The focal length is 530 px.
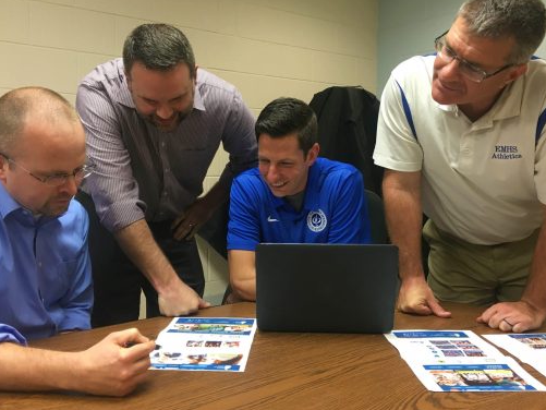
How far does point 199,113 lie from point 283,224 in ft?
1.70

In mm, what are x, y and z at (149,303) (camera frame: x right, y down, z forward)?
(-521, 417, 2250)

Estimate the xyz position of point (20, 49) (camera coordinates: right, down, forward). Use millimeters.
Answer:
(-1320, -811, 2774)

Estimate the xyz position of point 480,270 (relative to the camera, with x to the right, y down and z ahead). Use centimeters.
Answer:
(71, 23, 184)

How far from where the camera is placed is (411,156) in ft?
5.60

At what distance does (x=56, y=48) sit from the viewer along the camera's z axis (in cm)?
288

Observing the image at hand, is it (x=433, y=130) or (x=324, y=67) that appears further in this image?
(x=324, y=67)

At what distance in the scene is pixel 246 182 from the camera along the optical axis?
195cm

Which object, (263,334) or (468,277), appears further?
(468,277)

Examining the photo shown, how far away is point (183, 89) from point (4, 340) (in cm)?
92

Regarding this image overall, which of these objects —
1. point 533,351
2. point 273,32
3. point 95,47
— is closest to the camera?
point 533,351

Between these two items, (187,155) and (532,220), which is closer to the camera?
(532,220)

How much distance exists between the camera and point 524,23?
137 centimetres

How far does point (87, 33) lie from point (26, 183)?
2.03 m

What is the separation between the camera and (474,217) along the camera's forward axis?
173 cm

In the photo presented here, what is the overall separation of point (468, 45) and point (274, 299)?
0.83 metres

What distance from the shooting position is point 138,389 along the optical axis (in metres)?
1.00

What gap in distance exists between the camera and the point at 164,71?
158 cm

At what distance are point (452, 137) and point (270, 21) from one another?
7.78ft

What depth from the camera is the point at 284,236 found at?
1.92m

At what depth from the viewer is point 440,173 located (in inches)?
66.8

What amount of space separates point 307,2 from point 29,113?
3.05m

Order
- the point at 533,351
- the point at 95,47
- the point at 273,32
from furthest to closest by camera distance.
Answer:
the point at 273,32
the point at 95,47
the point at 533,351
